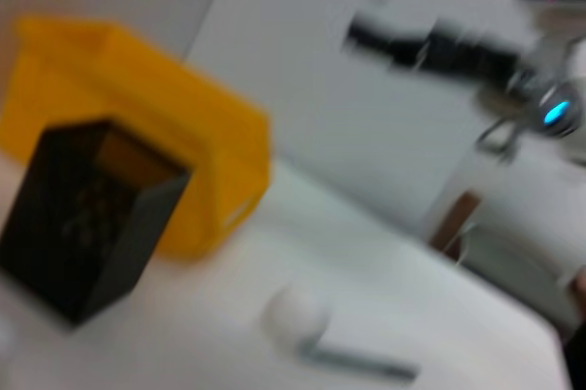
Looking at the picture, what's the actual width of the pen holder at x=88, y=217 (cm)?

Probably around 9.7cm.

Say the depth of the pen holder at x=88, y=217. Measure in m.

0.359m from the camera.

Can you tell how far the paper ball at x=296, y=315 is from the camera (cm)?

Roughly 46.2cm from the viewpoint.

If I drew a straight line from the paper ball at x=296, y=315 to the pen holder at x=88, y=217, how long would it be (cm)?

roughly 18.3cm

